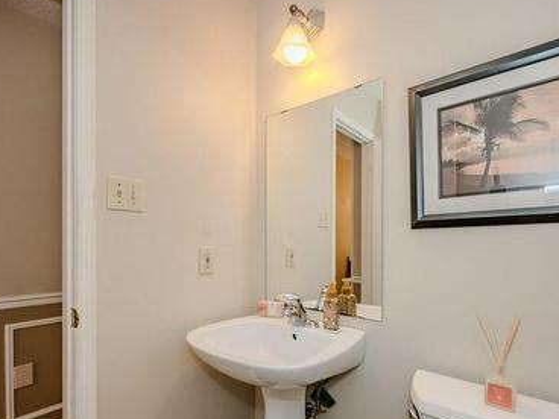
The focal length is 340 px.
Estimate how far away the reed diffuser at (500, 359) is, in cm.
81.6
